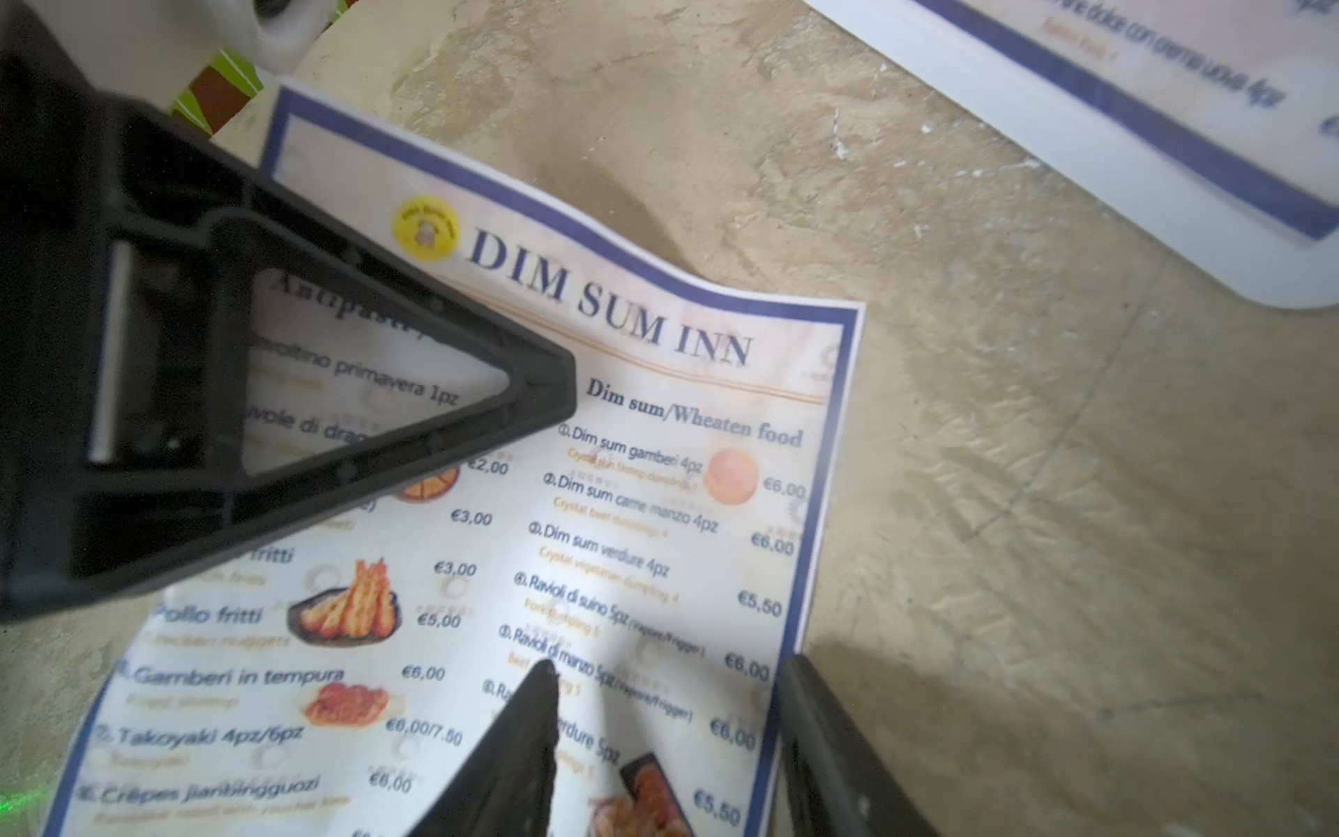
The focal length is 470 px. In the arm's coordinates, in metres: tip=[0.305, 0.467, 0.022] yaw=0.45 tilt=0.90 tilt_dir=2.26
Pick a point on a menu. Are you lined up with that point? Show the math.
Menu: pixel (318, 672)
Spot straight below the gripper: (683, 680)
Gap right in the picture ≈ -0.089 m
Gap up in the picture ≈ 0.000 m
Picture right, in the arm's axes = (cos(yaw), sin(yaw)) = (cos(0.45), sin(0.45)) = (0.900, 0.435)
Picture up, in the arm's axes = (-sin(yaw), cos(yaw)) = (-0.435, 0.900)
Move = gap right × picture right + gap up × picture up = -0.089 × (0.900, 0.435) + 0.000 × (-0.435, 0.900) = (-0.080, -0.039) m
New position = tip + move = (0.305, 0.467) + (-0.080, -0.039) = (0.225, 0.428) m
Length of the move = √((-0.080)² + (-0.039)²) = 0.089 m
Lined up (within 0.02 m)? 0.089 ≥ 0.02, so no
